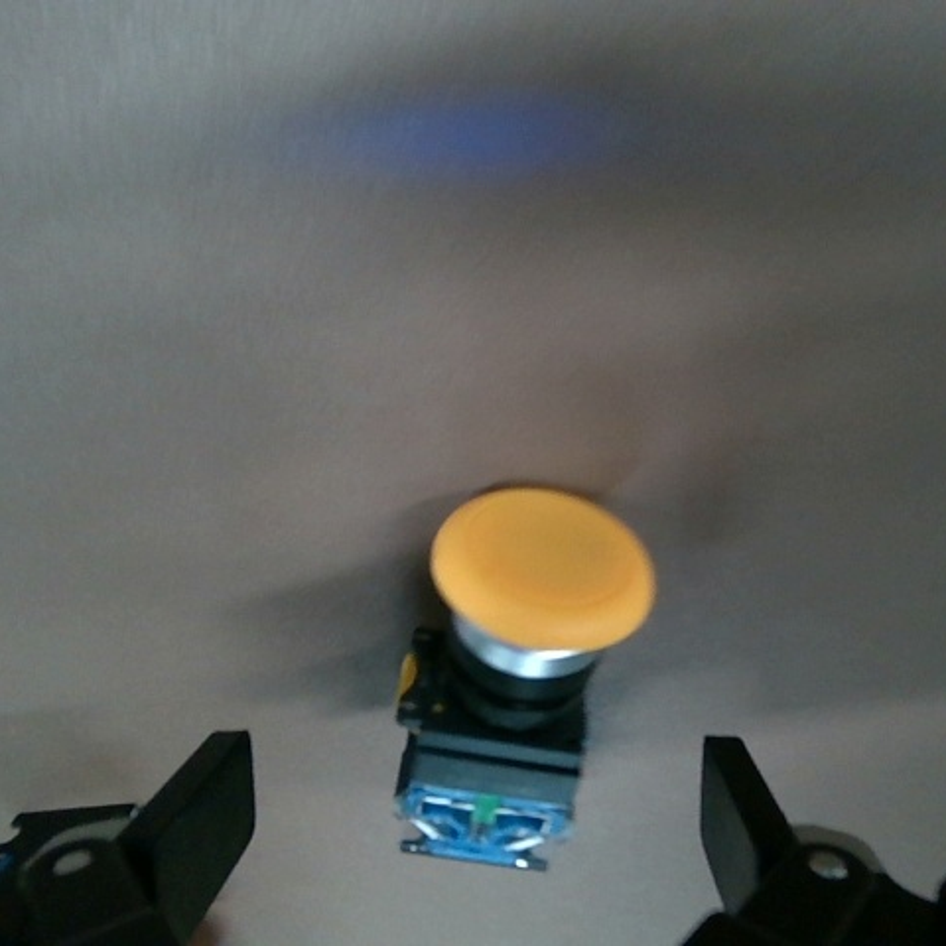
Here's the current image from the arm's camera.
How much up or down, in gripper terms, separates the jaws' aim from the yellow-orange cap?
48 millimeters up.

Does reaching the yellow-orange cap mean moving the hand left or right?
Right.

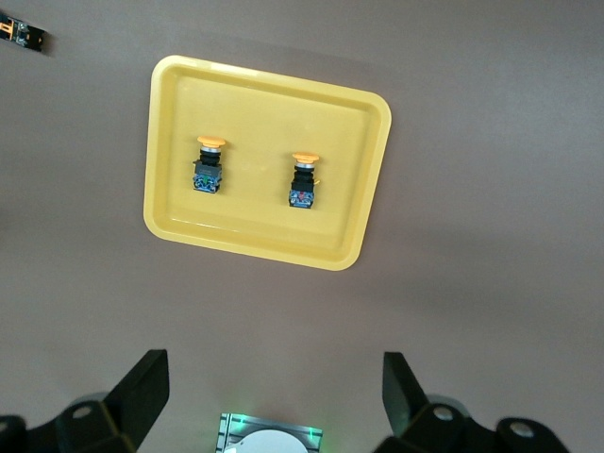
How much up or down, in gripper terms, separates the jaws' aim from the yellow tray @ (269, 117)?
177 millimeters up.

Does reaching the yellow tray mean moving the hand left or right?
Left.

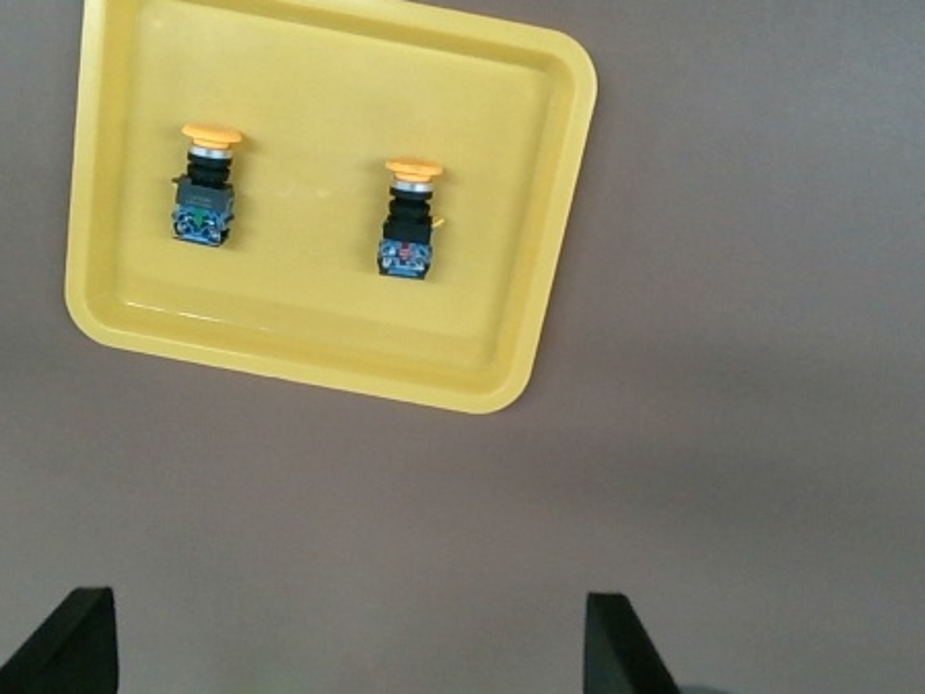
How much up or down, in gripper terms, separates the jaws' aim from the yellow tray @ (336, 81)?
179 millimeters up.

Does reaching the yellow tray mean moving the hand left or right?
Left.

